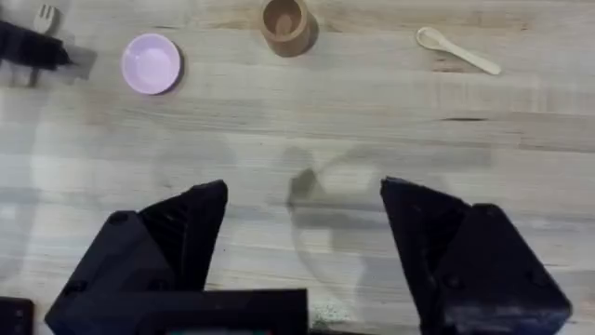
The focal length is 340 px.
The spot at <303, 133> lies at a distance from the spoon near <457, 49> of about 0.22 m.
Seen from the camera, the spoon near <457, 49> lies at a depth of 0.42 m.
The distance separating the spot at <427, 42> and the spot at <577, 112> is roughly 0.20 m.
Going straight from the spot at <302, 286> to the spot at <562, 24> covers 0.46 m.
